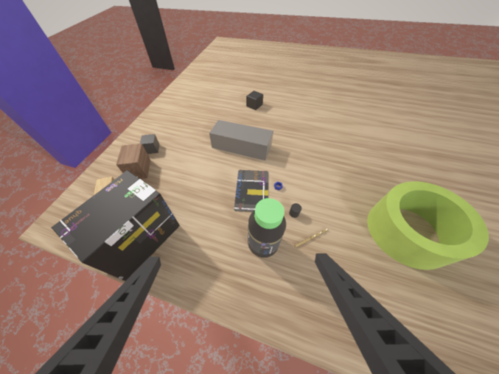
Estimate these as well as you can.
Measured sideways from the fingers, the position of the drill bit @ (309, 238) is 0.10 m to the right.
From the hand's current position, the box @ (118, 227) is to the left.
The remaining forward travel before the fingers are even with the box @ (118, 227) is 0.11 m.
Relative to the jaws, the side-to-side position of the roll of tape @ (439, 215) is 0.28 m to the right.
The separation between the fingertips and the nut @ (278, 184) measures 0.26 m.
